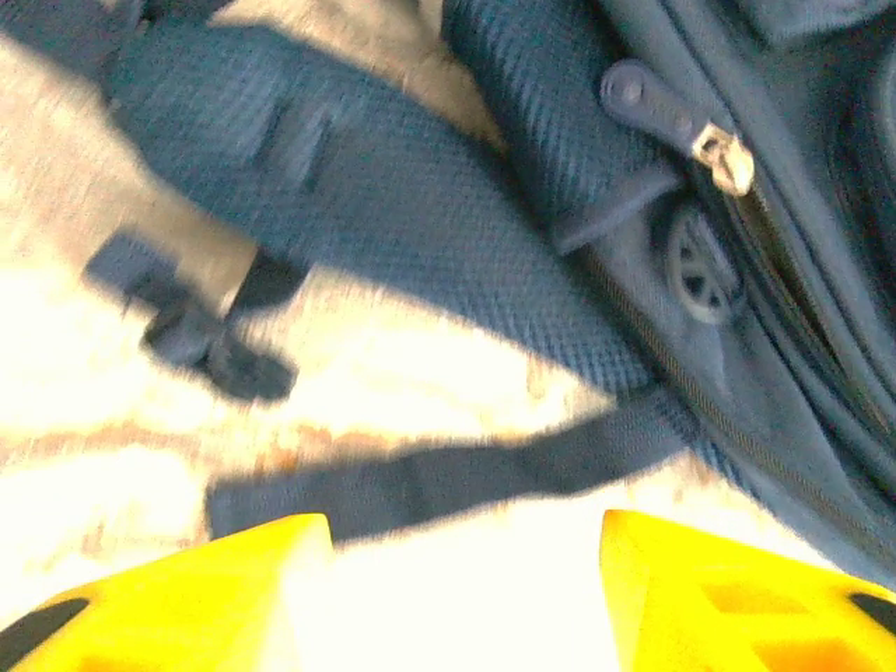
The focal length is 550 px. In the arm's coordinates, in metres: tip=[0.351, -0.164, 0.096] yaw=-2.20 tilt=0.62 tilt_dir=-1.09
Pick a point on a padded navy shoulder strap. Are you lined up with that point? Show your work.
Padded navy shoulder strap: pixel (380, 210)
Spot straight below the gripper: (384, 476)
Offset right in the image: about -0.007 m
Offset up in the image: about 0.074 m
Image right, in the arm's axes = (cos(yaw), sin(yaw)) = (cos(-2.20), sin(-2.20)) = (-0.589, -0.808)
Image up, in the arm's axes = (-sin(yaw), cos(yaw)) = (0.808, -0.589)
Move = offset right * image right + offset up * image up = -0.007 * (-0.589, -0.808) + 0.074 * (0.808, -0.589) = (0.064, -0.038) m
Goal = tip + move = (0.351, -0.164) + (0.064, -0.038) = (0.415, -0.202) m
Distance to move = sqrt(0.064^2 + (-0.038)^2) = 0.074 m
Lined up (within 0.02 m)? 0.074 >= 0.02, so no
